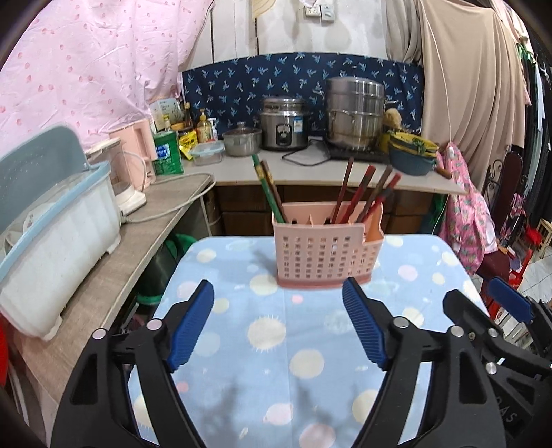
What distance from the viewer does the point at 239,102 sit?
1.096 metres

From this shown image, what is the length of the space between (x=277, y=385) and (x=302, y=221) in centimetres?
27.1

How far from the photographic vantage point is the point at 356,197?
330 millimetres

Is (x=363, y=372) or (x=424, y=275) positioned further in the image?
(x=424, y=275)

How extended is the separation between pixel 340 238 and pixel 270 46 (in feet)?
4.130

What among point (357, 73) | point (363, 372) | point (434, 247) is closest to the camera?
point (363, 372)

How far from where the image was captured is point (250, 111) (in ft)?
3.697

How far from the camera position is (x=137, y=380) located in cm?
21.5

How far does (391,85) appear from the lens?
35.29 inches

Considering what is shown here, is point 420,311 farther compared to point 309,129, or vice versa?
point 309,129

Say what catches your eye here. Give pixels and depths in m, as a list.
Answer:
- blue dotted cloth (276, 345): 0.289 m
- steel steamer pot (355, 114): 0.734 m
- counter (310, 172): 0.748 m
- pink utensil holder (322, 253): 0.332 m
- rice cooker (283, 124): 0.880 m

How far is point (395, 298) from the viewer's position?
0.336 metres

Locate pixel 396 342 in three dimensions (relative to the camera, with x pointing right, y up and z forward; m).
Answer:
(0.045, -0.045, 0.061)

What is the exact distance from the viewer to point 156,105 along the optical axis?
34.20 inches

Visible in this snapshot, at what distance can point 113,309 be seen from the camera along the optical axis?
0.262m

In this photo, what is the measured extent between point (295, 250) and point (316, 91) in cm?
104.2

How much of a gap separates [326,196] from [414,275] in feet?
1.663

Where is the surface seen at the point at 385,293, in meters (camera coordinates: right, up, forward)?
(0.207, -0.133, 0.349)
